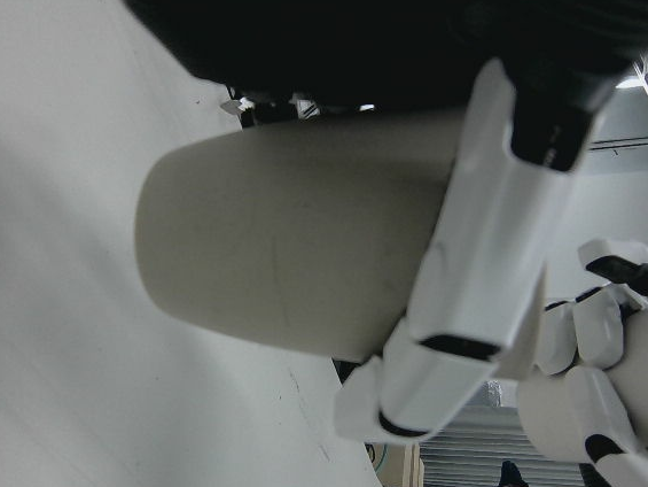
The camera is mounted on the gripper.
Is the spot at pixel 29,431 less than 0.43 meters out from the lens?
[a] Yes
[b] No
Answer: a
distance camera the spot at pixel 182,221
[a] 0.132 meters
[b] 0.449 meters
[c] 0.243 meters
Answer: a
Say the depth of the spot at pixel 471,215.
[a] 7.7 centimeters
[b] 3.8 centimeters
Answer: a
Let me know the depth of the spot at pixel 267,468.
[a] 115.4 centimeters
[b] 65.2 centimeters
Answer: b
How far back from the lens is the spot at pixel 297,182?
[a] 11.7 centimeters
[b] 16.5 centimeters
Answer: a
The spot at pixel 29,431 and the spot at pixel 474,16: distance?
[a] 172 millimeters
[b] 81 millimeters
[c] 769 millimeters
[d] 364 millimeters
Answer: d
